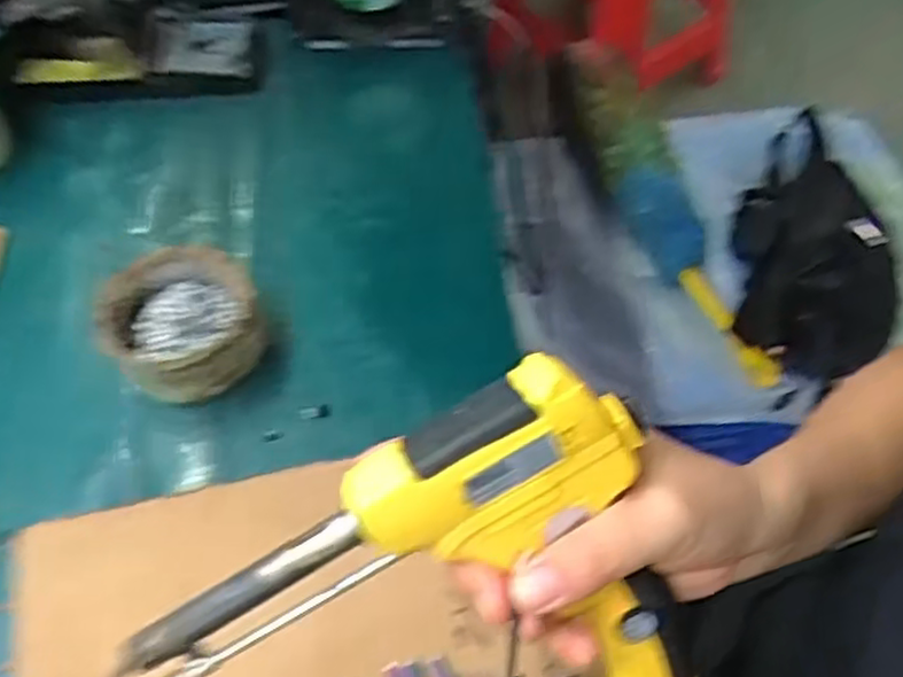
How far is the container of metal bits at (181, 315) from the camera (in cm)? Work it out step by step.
Opposite edges: (95, 325), (269, 325)
Actual size ≈ 9.7 cm
Size in pixels = 269 − 95 = 174 px
Focal length ≈ 810 px
Distance = focal length × actual size / size in pixels = 810 × 9.7 / 174 = 45.2 cm
